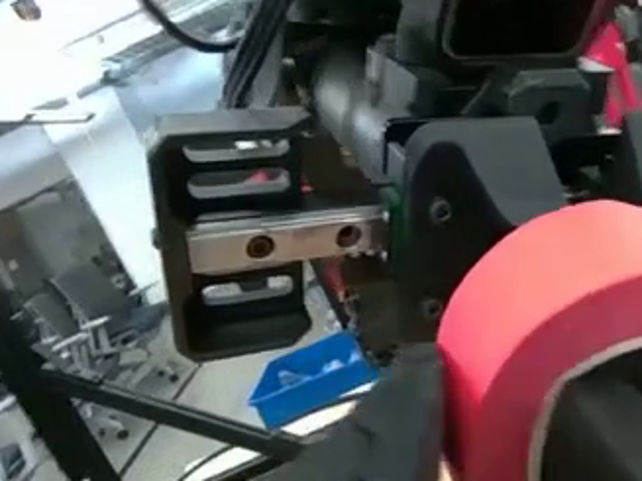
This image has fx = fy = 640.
[request] From this vantage point, how far off is the spot at [525, 22], in millimetres? A rough figure will do. Leave out the unit.
[reply] 165
[request] Along the viewing direction, how far away is the spot at [425, 175], in millimetres? A rough figure will do. Leave out the unit.
[reply] 141
[request] Estimate depth: the spot at [564, 69]. (in millimetres) A rough figure will do. Leave out the unit.
[reply] 175
[request] How far from the camera would you say the spot at [601, 275] is, in millimetres? A rough figure will do. Leave out the unit.
[reply] 81
[request] How far back from the lens is the spot at [513, 144], in millimetres? A rough figure will do. Leave out the unit.
[reply] 142
[request] what is distance of the spot at [483, 385] to the camera
(in millimetres) A rough figure will do. Leave out the unit.
[reply] 84
